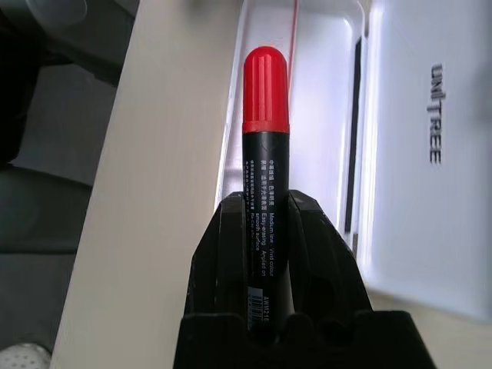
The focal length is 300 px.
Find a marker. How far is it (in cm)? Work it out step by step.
Pixel: (265, 103)
Opposite edges: (244, 187), (287, 187)
Span in the image = 287 - 244 = 43 px
Real span ≈ 1.6 cm
Distance = focal length * real span / span in the image = 300 * 1.6 / 43 = 11.2 cm
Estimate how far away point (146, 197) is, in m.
0.19
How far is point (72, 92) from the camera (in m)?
0.89
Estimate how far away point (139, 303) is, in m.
0.18
